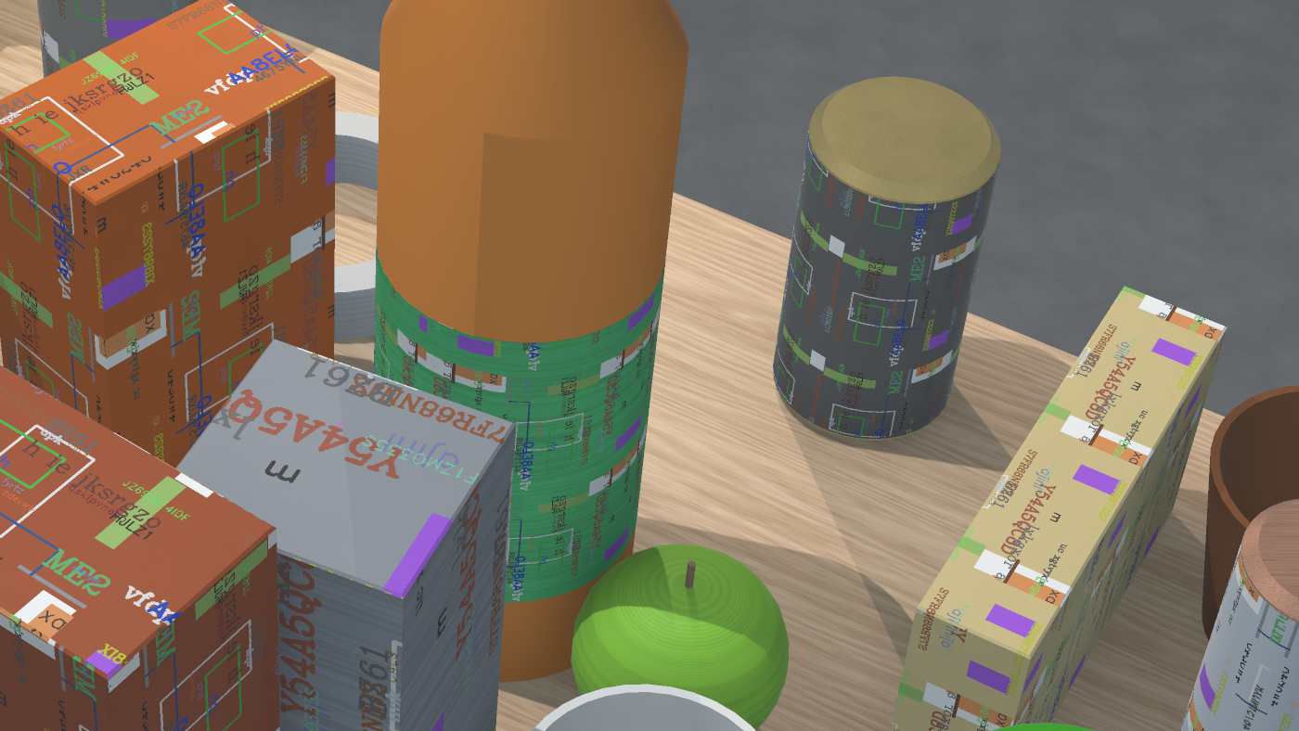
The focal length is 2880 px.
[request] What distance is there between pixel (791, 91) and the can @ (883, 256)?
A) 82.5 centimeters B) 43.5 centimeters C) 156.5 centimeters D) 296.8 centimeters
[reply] C)
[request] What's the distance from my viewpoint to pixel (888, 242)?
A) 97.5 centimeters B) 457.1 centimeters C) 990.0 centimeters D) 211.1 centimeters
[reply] A)
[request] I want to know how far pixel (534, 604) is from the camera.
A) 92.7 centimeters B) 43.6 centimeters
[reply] A)
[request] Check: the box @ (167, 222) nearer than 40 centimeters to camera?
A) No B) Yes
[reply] A)
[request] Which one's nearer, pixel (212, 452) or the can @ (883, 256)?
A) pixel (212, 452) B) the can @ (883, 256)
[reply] A)
